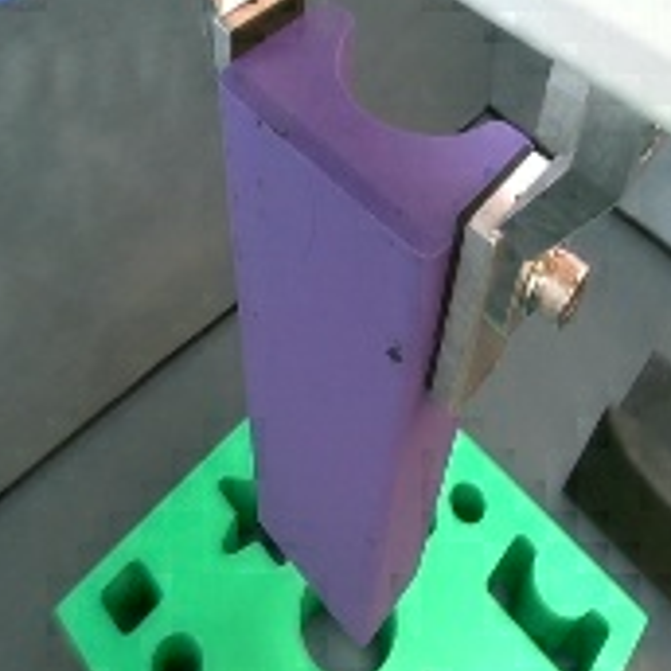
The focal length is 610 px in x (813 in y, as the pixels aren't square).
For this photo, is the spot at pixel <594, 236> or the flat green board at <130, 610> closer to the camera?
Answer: The flat green board at <130, 610>.
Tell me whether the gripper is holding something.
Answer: Yes, the gripper is holding a purple block.
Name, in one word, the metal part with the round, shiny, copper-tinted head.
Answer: Bolt
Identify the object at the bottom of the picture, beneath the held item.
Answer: It is a green board with shaped holes cut into it.
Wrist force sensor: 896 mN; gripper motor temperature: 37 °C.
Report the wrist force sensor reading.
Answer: 896 mN
